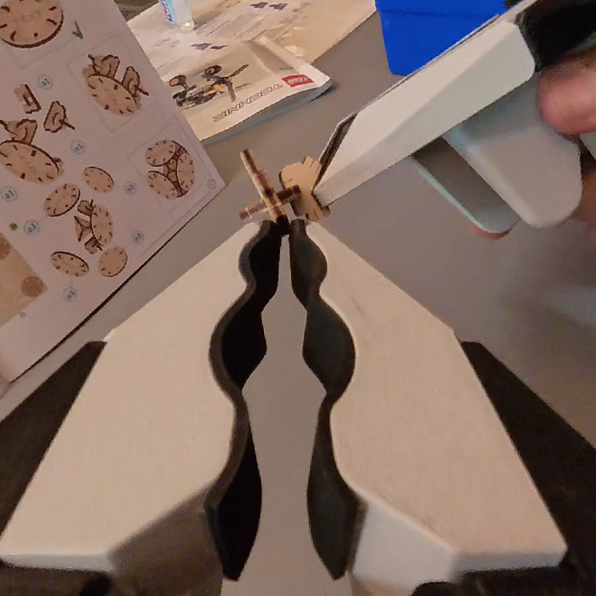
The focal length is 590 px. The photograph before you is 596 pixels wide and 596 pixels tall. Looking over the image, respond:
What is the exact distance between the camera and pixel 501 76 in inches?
5.80

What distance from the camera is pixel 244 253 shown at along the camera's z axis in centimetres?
11.8

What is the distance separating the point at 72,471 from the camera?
0.074 m

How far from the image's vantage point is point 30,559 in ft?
0.211

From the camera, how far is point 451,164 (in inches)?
7.47
